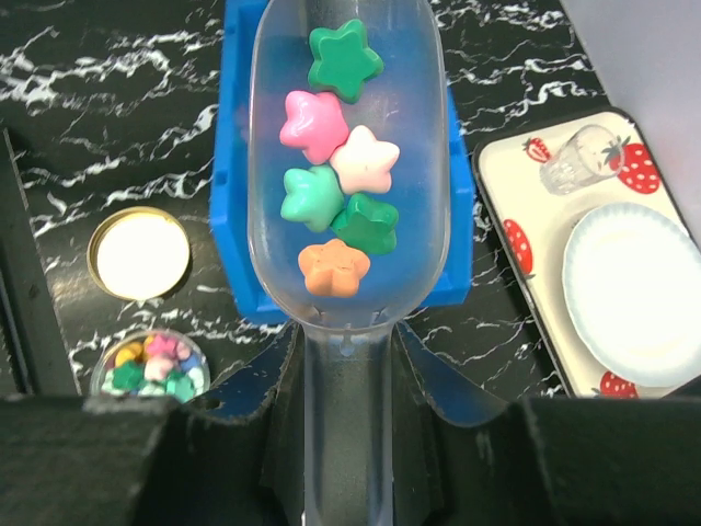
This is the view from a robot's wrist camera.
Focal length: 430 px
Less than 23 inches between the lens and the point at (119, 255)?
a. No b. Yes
b
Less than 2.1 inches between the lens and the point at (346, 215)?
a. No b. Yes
a
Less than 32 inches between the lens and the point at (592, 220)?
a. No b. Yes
b
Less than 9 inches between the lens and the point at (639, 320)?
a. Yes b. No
b
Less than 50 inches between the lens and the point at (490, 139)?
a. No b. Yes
b
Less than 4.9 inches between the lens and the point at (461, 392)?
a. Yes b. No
a
